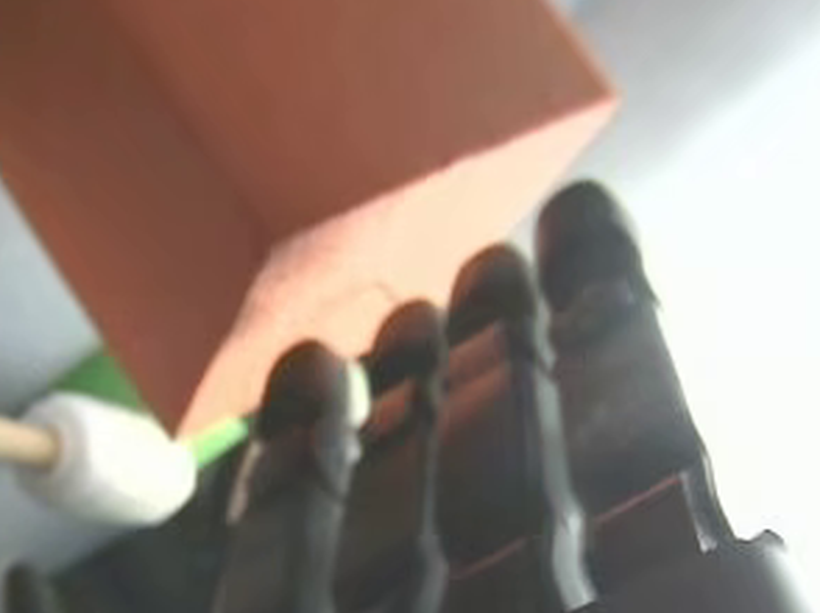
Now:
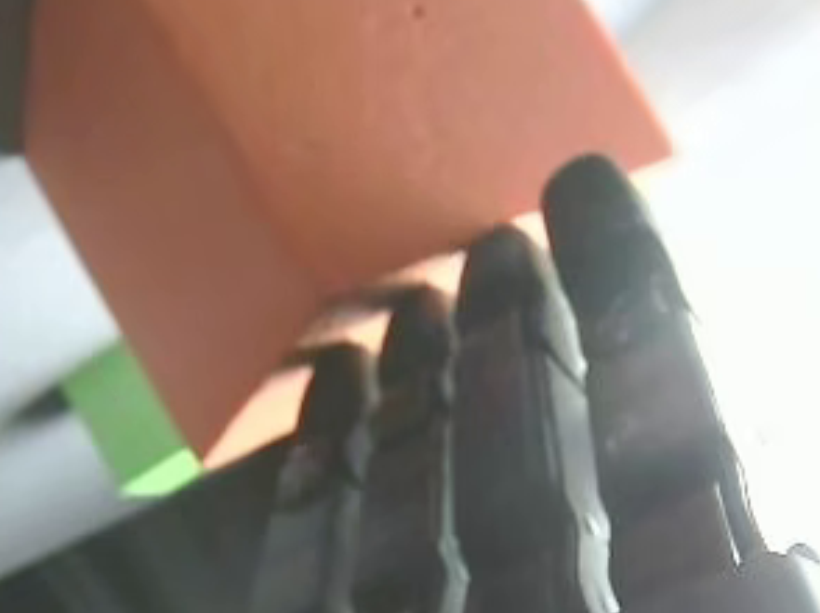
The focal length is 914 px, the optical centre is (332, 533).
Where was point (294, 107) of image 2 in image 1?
[233, 72]
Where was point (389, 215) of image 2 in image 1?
[331, 169]
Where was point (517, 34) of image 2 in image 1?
out of view
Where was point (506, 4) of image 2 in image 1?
out of view
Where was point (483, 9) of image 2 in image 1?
out of view
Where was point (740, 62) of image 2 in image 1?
[691, 34]
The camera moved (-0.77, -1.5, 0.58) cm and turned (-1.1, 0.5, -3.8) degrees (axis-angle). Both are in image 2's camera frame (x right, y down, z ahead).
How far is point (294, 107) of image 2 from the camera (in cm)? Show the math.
Same point in image 1: (233, 72)
Lens distortion: small
Without the rotation = (233, 72) rotated by (1.1, -0.5, 3.8) degrees = (256, 43)
Parallax in y = 43 - 107 = -64 px
Pixels from centre = 43 - 533 = -490 px
Depth = (focal length · move down - pixels from centre · move ahead) / parallax = (914 · (-1.5) - (-490) · 0.58) / (-64) = (-1371 - (-284.2)) / (-64) = -1086.8 / (-64) = 17.0 cm
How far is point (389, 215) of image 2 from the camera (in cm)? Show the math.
Same point in image 1: (331, 169)
Lens distortion: small
Without the rotation = (331, 169) rotated by (1.1, -0.5, 3.8) degrees = (348, 149)
Parallax in y = 149 - 215 = -66 px
Pixels from centre = 149 - 533 = -384 px
Depth = (focal length · move down - pixels from centre · move ahead) / parallax = (914 · (-1.5) - (-384) · 0.58) / (-66) = (-1371 - (-222.72)) / (-66) = -1148.28 / (-66) = 17.4 cm
